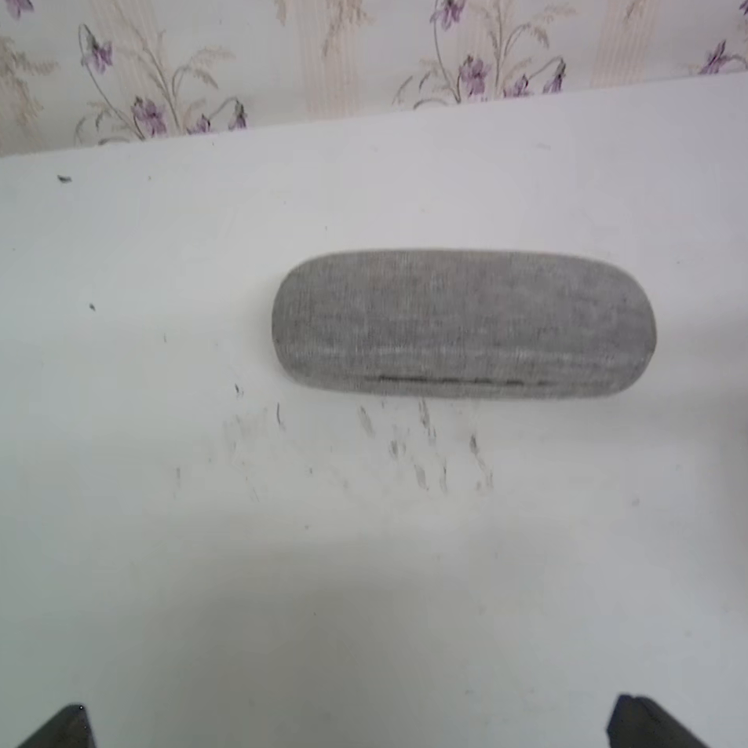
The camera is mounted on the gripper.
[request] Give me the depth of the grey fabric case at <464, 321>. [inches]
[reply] Depth: 8.3 inches.
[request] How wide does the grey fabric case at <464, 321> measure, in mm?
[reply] About 61 millimeters.
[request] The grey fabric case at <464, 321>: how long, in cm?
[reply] It measures roughly 15.7 centimeters.
